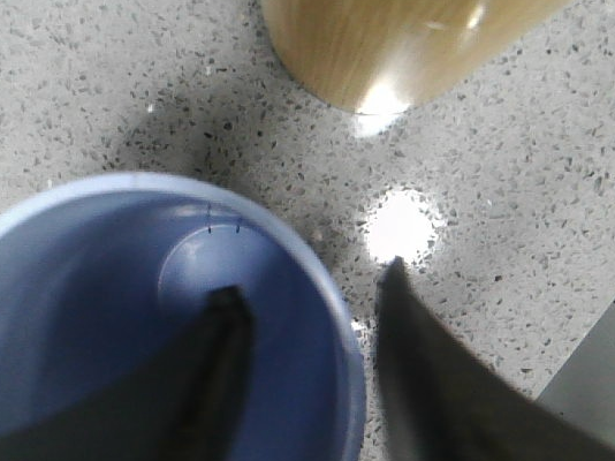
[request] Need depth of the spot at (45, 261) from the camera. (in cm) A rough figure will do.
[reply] 12 cm
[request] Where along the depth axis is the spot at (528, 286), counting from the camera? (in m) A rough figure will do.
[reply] 0.20 m
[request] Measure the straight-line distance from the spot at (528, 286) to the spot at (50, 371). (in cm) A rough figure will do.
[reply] 15 cm
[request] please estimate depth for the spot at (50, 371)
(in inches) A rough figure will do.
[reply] 5 in
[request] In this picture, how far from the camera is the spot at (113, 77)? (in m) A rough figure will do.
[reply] 0.20 m
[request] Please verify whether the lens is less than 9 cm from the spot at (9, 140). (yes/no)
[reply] no
